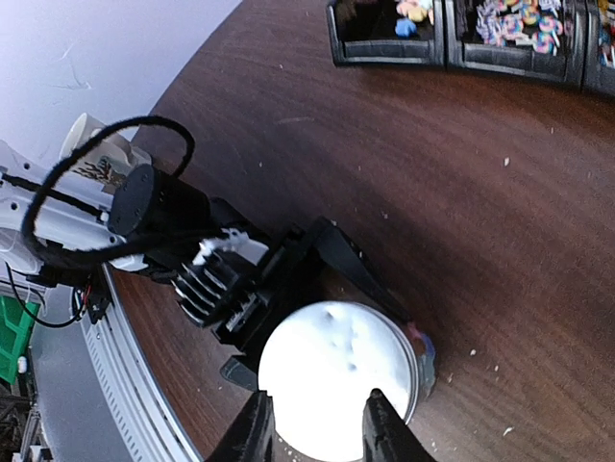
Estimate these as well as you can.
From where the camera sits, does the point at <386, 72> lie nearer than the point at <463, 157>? no
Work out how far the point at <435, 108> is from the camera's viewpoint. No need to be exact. 27 centimeters
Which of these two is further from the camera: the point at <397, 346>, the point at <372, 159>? the point at <372, 159>
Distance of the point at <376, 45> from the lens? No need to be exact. 28 centimeters
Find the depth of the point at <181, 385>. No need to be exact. 32 centimeters
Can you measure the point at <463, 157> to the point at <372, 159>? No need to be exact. 8 centimeters
